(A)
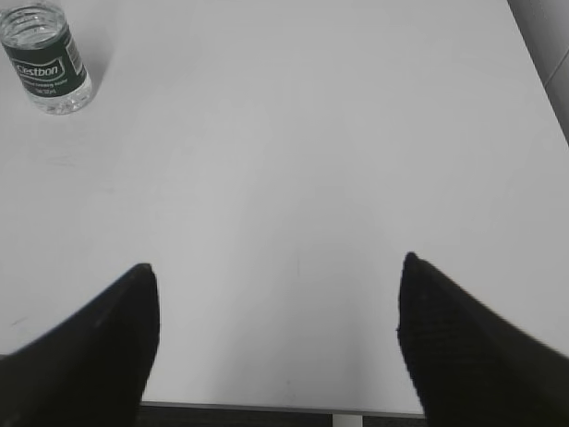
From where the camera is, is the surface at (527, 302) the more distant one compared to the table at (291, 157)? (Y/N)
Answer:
N
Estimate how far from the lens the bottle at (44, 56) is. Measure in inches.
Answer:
14.8 in
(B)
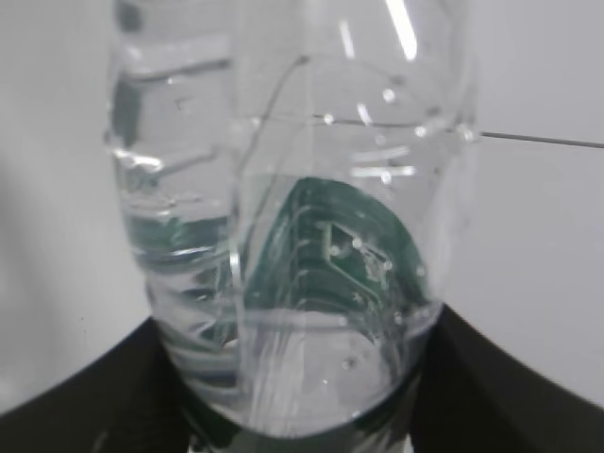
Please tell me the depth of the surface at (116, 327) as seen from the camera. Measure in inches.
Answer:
11.1 in
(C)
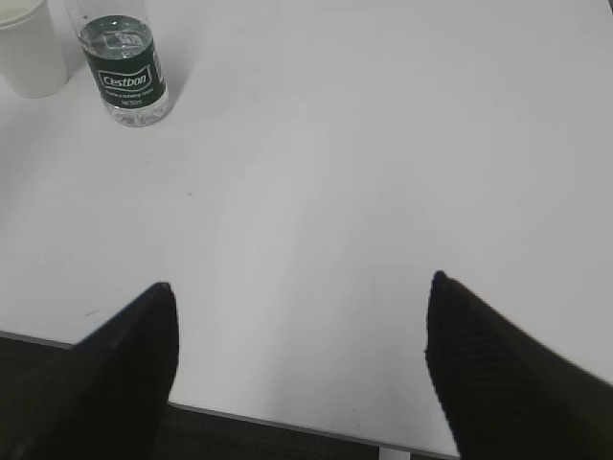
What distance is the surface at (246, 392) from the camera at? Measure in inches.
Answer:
12.6 in
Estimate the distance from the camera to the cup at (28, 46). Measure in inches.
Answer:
16.4 in
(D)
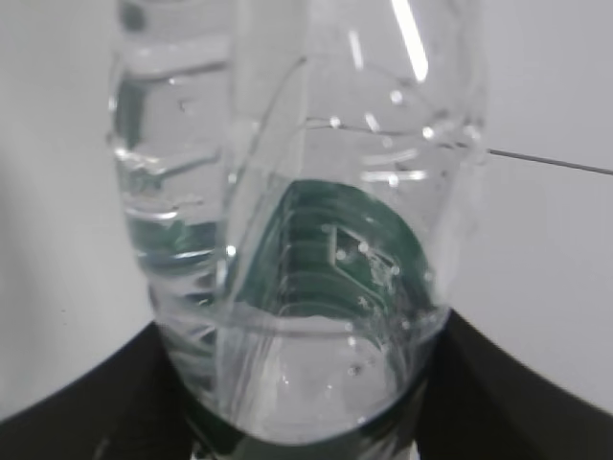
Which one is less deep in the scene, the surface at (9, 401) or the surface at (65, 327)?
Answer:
the surface at (9, 401)
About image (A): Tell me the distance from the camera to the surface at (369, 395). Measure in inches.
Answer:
12.6 in
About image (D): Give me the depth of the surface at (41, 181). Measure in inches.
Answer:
7.9 in
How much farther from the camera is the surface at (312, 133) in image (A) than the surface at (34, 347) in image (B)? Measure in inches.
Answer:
9.6 in
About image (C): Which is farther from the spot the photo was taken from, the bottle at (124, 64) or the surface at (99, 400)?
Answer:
the bottle at (124, 64)
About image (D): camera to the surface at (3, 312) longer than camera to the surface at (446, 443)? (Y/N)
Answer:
Y
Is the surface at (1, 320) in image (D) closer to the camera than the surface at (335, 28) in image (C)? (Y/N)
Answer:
Y
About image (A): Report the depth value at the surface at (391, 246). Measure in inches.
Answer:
15.1 in
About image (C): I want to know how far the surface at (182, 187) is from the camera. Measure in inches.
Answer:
16.3 in
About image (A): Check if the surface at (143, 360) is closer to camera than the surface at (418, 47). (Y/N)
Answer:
Y
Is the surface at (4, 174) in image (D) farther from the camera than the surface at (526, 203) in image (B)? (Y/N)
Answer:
N
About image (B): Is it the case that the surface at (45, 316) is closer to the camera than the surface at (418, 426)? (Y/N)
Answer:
N
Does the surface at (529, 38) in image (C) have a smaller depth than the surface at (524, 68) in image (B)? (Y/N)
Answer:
N
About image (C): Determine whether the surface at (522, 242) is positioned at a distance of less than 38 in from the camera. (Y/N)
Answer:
Y
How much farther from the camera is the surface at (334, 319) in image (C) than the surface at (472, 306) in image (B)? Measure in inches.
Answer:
2.1 in
